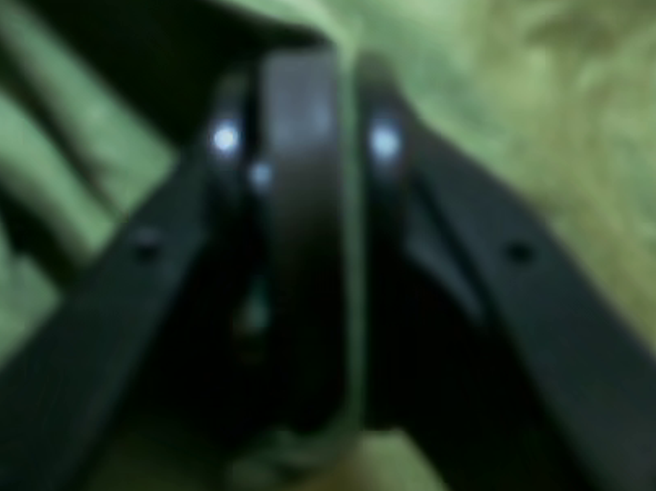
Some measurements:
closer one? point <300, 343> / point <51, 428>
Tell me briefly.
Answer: From the camera's viewpoint, the closer of point <300, 343> and point <51, 428> is point <51, 428>.
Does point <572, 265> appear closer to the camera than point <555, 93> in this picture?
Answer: yes
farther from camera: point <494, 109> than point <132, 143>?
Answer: yes
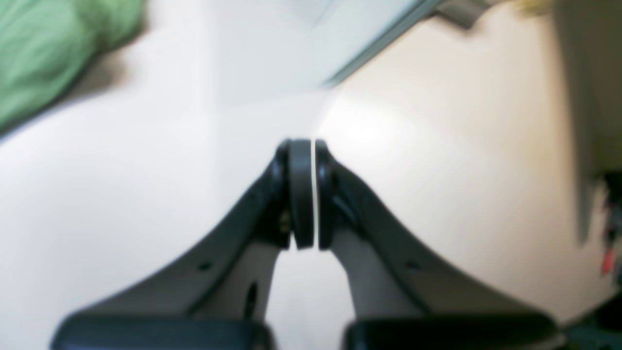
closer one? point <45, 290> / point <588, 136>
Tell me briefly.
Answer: From the camera's viewpoint, the closer of point <45, 290> and point <588, 136> is point <45, 290>.
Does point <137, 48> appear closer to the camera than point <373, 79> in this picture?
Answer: yes
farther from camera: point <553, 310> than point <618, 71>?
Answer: no
